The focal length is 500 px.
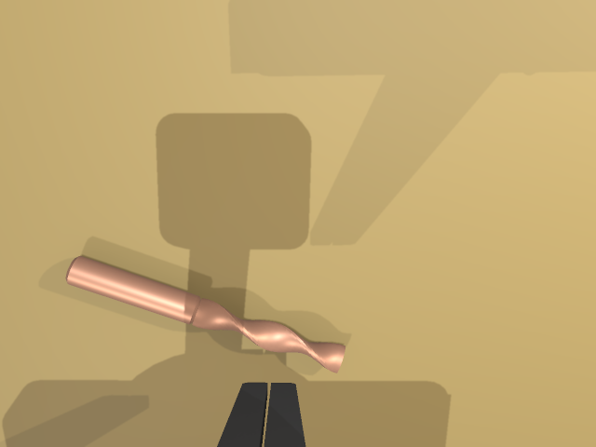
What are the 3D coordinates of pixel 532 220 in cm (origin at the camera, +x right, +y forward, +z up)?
(7.9, 16.7, 0.1)

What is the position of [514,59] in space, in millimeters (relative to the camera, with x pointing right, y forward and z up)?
(66, 152, 50)

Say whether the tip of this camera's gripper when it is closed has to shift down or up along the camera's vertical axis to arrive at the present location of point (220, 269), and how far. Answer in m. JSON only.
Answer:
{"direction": "up", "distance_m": 0.031}

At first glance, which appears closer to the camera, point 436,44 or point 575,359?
point 436,44

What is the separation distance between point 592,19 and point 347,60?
0.074 meters

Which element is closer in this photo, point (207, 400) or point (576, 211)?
point (576, 211)

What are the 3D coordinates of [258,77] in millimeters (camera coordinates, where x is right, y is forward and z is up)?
(-12, 153, 45)

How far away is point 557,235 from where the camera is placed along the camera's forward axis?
0.554 feet

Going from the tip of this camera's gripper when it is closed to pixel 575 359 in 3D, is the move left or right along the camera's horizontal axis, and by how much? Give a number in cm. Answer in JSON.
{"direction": "right", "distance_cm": 11.0}

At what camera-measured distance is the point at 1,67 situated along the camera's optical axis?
151 mm

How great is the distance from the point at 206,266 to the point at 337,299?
0.155 feet

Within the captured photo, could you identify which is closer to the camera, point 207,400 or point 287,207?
point 287,207

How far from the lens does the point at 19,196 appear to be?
0.535 feet

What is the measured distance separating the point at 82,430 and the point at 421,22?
0.188 metres

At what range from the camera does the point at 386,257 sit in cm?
17.1

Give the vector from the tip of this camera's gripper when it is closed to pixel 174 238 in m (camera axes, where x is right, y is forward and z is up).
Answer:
(-0.034, 0.027, 0.041)

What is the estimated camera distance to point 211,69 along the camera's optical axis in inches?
5.98

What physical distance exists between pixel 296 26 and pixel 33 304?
0.130 metres

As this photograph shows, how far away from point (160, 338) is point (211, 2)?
11.4 centimetres

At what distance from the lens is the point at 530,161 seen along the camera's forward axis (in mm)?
161

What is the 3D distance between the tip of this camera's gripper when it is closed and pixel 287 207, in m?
0.057

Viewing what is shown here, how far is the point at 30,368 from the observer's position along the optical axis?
18.2cm

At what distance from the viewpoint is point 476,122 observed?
0.157 m

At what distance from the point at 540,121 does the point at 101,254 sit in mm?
150

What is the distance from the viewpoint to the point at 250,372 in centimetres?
18.4
